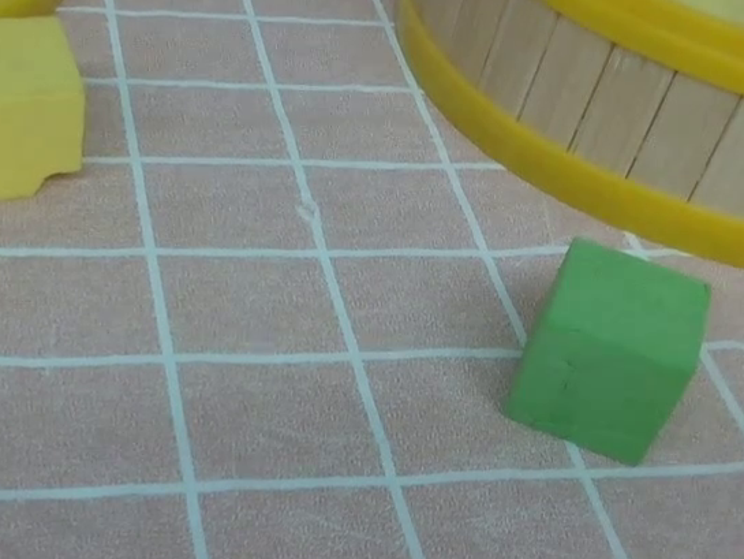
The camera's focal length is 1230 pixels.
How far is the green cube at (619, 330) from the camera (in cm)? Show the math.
Actual size ≈ 5.1 cm
Endpoints: (577, 445), (646, 260)
Size in the image = √((646 - 577)² + (445 - 260)²) = 197 px
Depth = focal length × actual size / size in the image = 1230 × 5.1 / 197 = 31.8 cm
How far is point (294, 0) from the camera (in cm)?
46.1
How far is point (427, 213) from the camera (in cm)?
38.5
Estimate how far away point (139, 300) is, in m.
0.339
